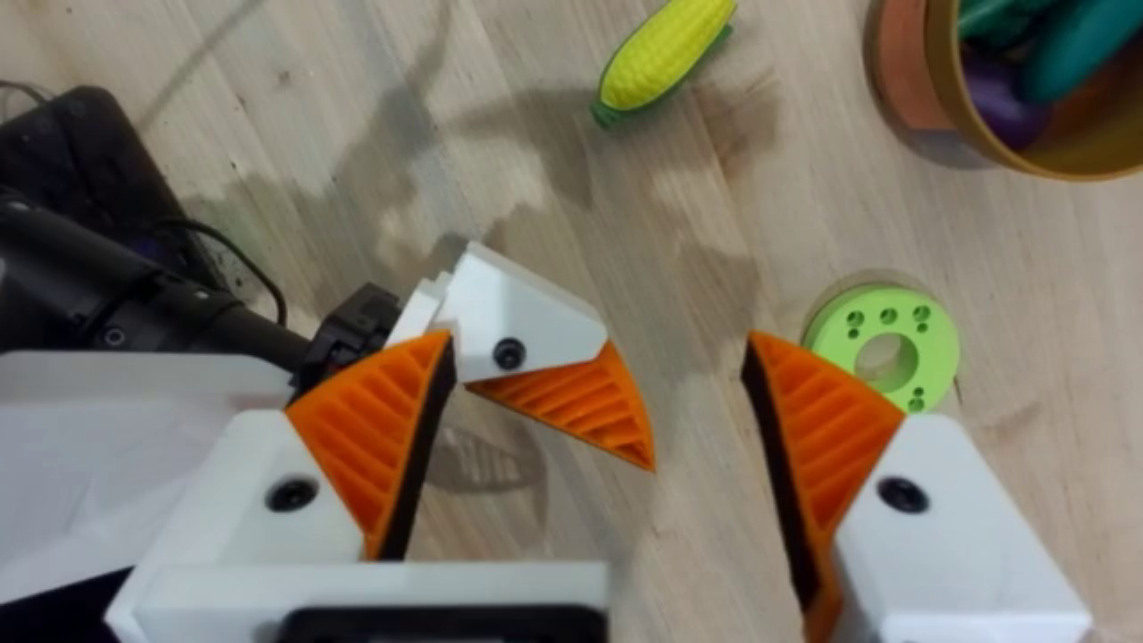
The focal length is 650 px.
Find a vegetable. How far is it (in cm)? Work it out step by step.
Pixel: (665, 50)
Opposite edges: (635, 31), (684, 78)
Size in pixels = sqrt((684 - 635)^2 + (78 - 31)^2) = 68 px
Physical size ≈ 3.4 cm
Depth = focal length * physical size / size in pixels = 650 * 3.4 / 68 = 32.5 cm
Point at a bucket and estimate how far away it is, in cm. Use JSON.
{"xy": [920, 90], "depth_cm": 29.8}
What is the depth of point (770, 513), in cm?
43.1
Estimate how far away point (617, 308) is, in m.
0.39
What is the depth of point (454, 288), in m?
0.20
